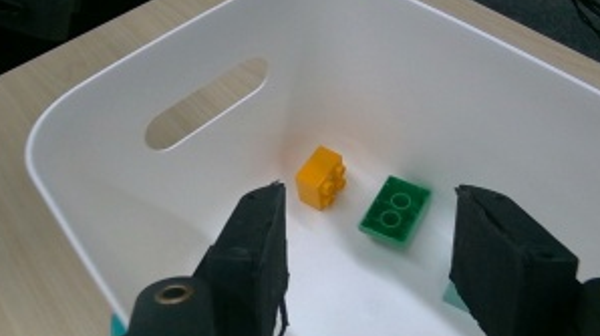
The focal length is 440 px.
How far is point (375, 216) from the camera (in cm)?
28.6
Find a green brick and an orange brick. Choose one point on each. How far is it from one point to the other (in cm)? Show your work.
Green brick: pixel (395, 210), depth ≈ 28.6 cm
Orange brick: pixel (325, 178), depth ≈ 29.3 cm
Difference across the image ≈ 5.1 cm
Depth difference = 29.3 - 28.6 = 0.7 cm
Total distance = sqrt(difference across the image^2 + depth difference^2) = sqrt(5.1^2 + 0.7^2) = 5.1 cm
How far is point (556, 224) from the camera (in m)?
0.230
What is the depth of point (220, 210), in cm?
30.4
